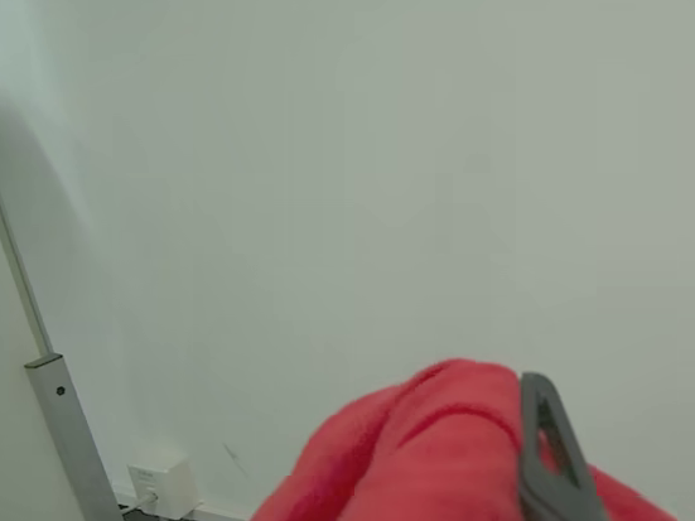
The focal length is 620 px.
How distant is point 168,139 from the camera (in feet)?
2.828

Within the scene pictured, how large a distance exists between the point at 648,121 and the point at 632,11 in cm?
9.0

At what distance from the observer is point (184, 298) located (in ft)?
3.045

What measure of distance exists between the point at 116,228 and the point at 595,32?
69.7 cm

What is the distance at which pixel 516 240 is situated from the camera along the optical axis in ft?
2.034

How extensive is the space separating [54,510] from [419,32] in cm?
77.7

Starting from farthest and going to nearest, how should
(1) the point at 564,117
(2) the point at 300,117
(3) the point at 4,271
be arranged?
(3) the point at 4,271, (2) the point at 300,117, (1) the point at 564,117

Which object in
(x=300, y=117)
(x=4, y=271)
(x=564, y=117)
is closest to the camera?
(x=564, y=117)

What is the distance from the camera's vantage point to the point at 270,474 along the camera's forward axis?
93.2 cm

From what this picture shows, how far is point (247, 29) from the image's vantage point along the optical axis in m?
0.749

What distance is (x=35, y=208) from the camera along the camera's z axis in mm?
1059

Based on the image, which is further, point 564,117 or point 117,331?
point 117,331

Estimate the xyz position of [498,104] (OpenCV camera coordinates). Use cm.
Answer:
(14.3, -15.0, 60.0)

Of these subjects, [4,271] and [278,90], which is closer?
[278,90]

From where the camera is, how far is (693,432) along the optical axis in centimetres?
55.2

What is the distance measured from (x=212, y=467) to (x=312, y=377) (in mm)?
289

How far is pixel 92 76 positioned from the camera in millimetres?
909

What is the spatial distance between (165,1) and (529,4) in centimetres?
43.2

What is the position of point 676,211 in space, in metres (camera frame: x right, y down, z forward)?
(0.293, -0.050, 0.520)

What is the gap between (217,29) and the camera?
773mm

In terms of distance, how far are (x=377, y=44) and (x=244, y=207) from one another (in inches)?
10.56

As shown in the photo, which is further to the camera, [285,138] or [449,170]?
[285,138]

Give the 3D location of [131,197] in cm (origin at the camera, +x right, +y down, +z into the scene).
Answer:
(-27.5, -7.7, 93.1)
